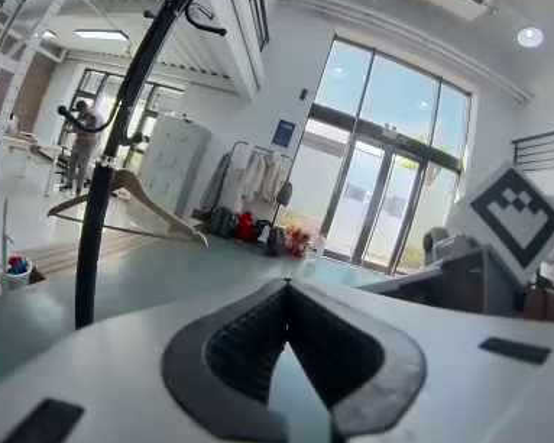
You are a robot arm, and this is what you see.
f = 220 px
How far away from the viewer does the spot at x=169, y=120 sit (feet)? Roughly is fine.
11 feet
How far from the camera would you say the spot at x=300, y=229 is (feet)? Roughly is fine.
12 feet
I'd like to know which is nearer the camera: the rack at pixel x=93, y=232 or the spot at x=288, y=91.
the rack at pixel x=93, y=232
